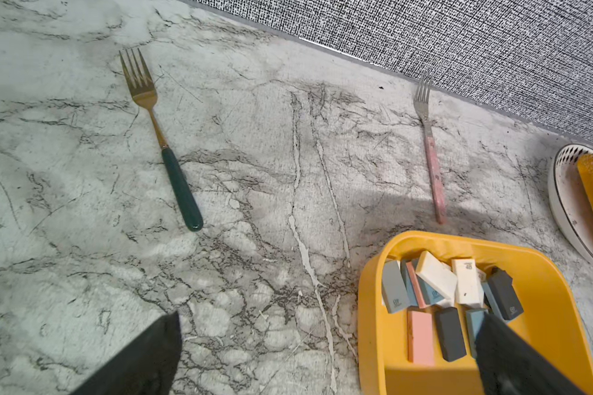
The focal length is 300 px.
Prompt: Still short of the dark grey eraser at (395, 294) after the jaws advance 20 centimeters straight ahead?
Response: No.

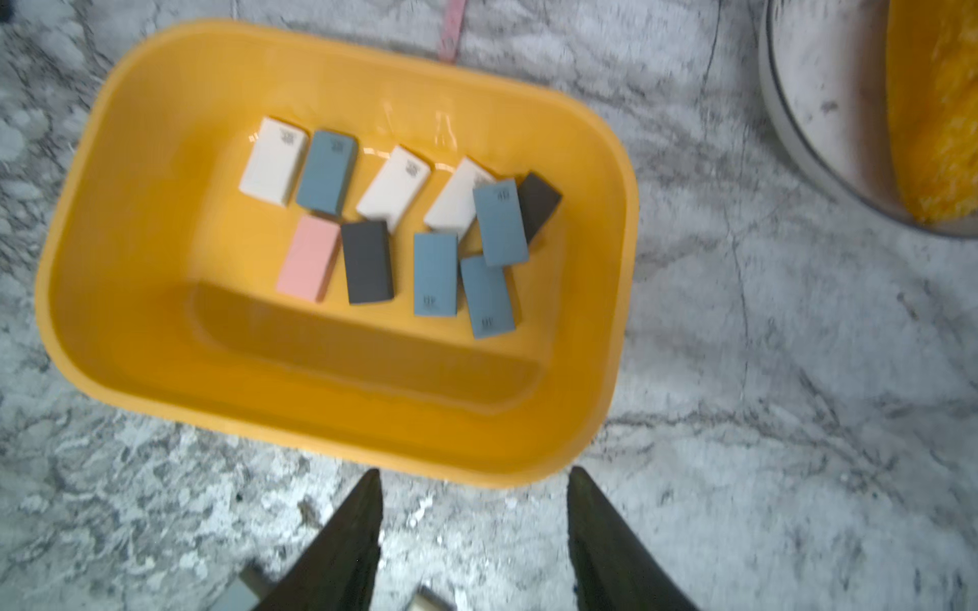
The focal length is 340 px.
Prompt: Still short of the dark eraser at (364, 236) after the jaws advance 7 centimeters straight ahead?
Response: Yes.

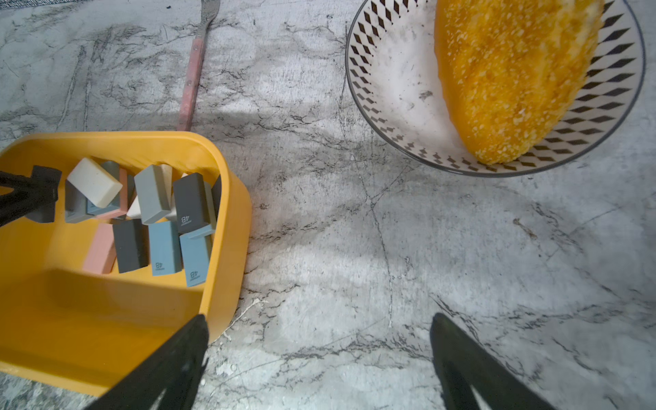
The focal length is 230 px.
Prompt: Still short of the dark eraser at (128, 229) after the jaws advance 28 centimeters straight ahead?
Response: No.

